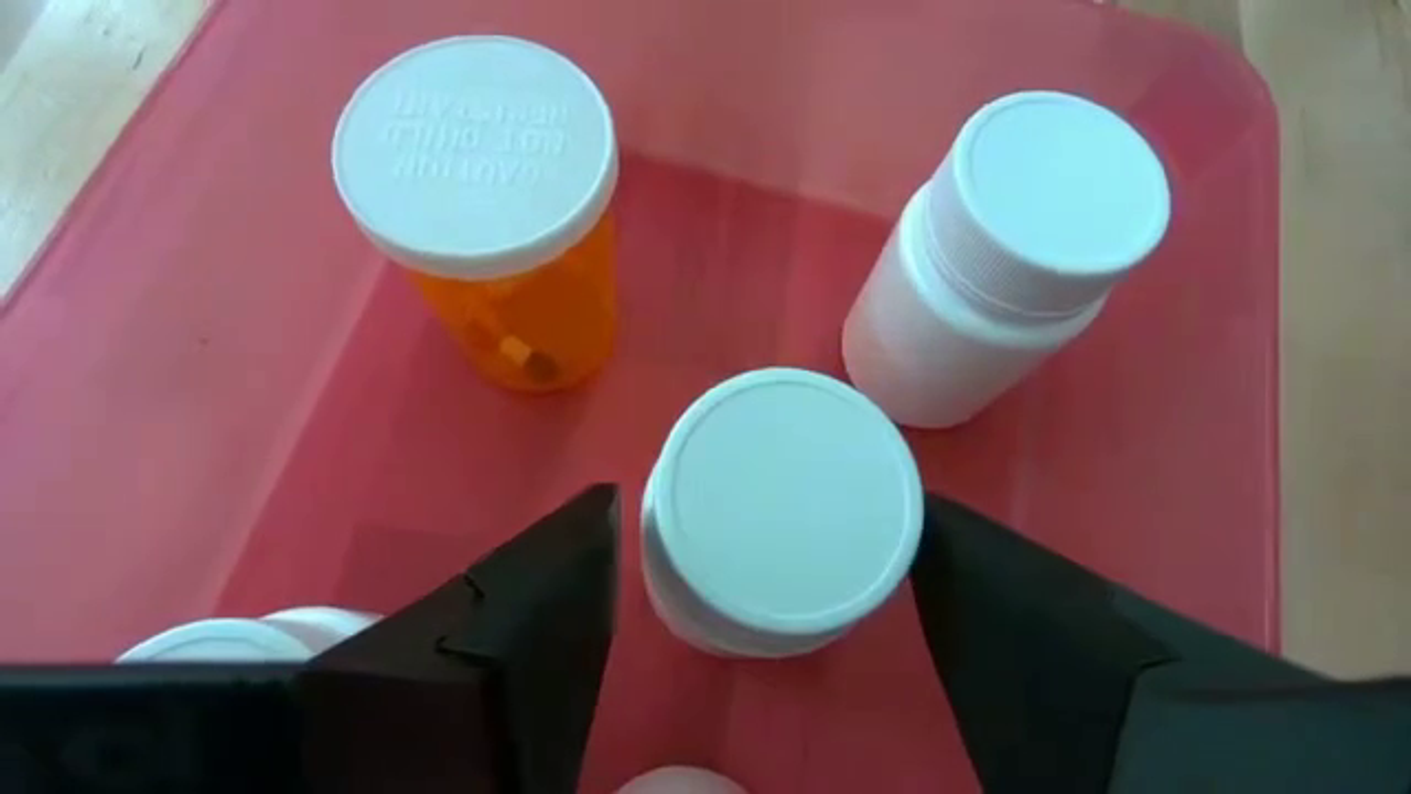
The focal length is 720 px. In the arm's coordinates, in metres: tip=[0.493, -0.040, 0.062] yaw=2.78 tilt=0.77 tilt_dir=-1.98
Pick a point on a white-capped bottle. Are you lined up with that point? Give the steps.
White-capped bottle: at (785, 512)
Where the gripper would land if lowered vertically: (777, 528)
Error right in the picture ≈ -0.001 m
Error up in the picture ≈ -0.003 m
Picture right, in the arm's axes = (cos(yaw), sin(yaw)) = (cos(2.78), sin(2.78)) = (-0.935, 0.354)
Picture up, in the arm's axes = (-sin(yaw), cos(yaw)) = (-0.354, -0.935)
Move = error right × picture right + error up × picture up = -0.001 × (-0.935, 0.354) + (-0.003) × (-0.354, -0.935) = (0.002, 0.002) m
New position = tip + move = (0.493, -0.040) + (0.002, 0.002) = (0.495, -0.038) m
Distance to move = √(0.002² + 0.002²) = 0.003 m
Lined up (within 0.02 m)? 0.003 < 0.02, so yes
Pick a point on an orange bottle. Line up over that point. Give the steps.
Orange bottle: at (497, 210)
Where the gripper would land if lowered vertically: (777, 528)
Error right in the picture ≈ -0.043 m
Error up in the picture ≈ 0.044 m
Picture right, in the arm's axes = (cos(yaw), sin(yaw)) = (cos(2.78), sin(2.78)) = (-0.935, 0.354)
Picture up, in the arm's axes = (-sin(yaw), cos(yaw)) = (-0.354, -0.935)
Move = error right × picture right + error up × picture up = -0.043 × (-0.935, 0.354) + 0.044 × (-0.354, -0.935) = (0.025, -0.056) m
New position = tip + move = (0.493, -0.040) + (0.025, -0.056) = (0.518, -0.096) m
Distance to move = √(0.025² + (-0.056)²) = 0.061 m
Lined up already (within 0.02 m)? 0.061 ≥ 0.02, so no
